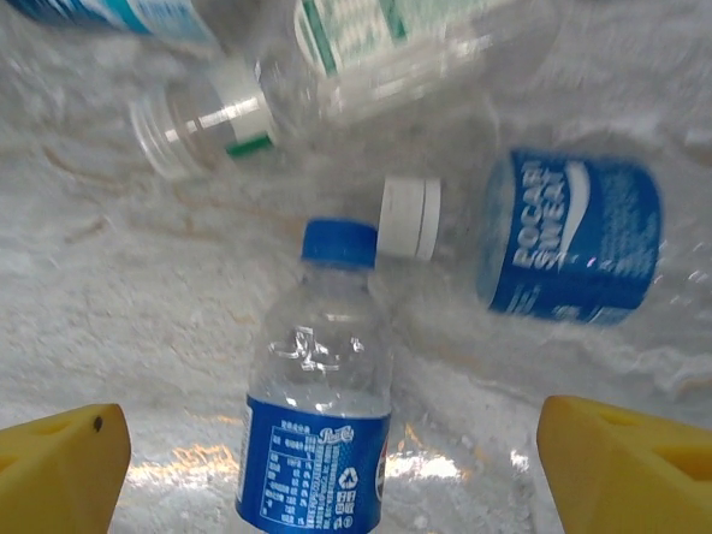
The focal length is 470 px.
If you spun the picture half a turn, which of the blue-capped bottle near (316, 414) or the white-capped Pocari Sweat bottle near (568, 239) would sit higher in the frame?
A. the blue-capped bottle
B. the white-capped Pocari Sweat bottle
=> A
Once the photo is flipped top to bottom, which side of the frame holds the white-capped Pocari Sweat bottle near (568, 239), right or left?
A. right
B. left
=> A
